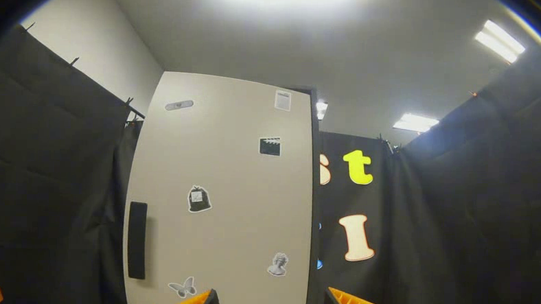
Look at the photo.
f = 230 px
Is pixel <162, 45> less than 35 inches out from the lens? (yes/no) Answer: no
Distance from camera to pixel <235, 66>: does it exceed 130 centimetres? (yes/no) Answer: yes
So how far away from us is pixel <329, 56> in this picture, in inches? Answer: 84 inches.
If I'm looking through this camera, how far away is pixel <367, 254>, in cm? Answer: It's 88 centimetres away.
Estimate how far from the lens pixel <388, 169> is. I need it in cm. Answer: 123 centimetres from the camera.
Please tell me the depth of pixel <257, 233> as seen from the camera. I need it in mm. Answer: I'd estimate 361 millimetres.
